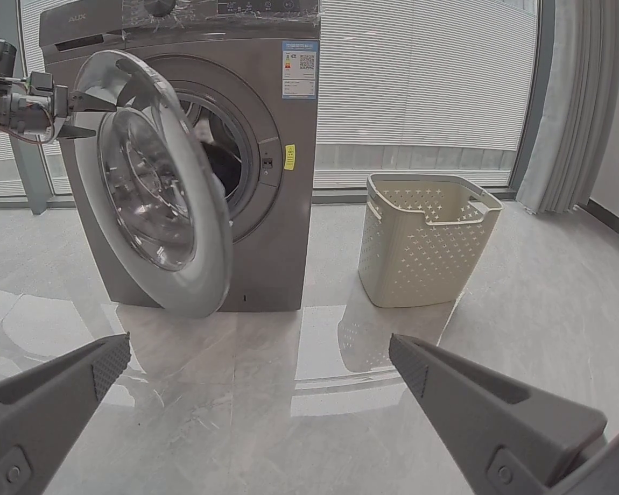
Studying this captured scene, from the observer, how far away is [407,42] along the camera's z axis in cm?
106.3

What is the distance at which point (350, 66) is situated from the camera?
42.89 inches

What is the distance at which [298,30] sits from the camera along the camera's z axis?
41.1 cm

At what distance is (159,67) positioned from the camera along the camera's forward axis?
40.5cm

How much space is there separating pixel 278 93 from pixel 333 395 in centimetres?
67.2

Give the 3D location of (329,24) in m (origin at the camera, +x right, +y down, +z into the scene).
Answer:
(0.123, -0.920, 0.955)

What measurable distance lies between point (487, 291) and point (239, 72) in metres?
1.06

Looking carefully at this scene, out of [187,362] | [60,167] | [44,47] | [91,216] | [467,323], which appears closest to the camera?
[44,47]

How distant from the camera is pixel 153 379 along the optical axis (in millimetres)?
598

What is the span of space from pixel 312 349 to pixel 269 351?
11.5 centimetres

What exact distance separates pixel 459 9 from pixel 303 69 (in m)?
1.23

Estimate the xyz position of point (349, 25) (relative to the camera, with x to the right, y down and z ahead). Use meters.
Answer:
(0.214, -0.926, 0.973)

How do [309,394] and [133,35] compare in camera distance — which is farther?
[309,394]

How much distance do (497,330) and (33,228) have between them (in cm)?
198.7

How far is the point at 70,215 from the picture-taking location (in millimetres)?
1118

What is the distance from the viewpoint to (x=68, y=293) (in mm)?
737

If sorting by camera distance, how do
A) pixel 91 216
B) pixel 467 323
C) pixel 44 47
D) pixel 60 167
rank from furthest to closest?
1. pixel 60 167
2. pixel 467 323
3. pixel 91 216
4. pixel 44 47

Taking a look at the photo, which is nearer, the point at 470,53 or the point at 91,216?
the point at 91,216

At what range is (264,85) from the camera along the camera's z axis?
18.13 inches

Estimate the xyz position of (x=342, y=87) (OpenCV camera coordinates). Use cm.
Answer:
(17.0, -70.8, 114.1)

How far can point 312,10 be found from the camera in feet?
1.26

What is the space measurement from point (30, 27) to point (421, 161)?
7.193ft

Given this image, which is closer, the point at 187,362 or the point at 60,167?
the point at 187,362
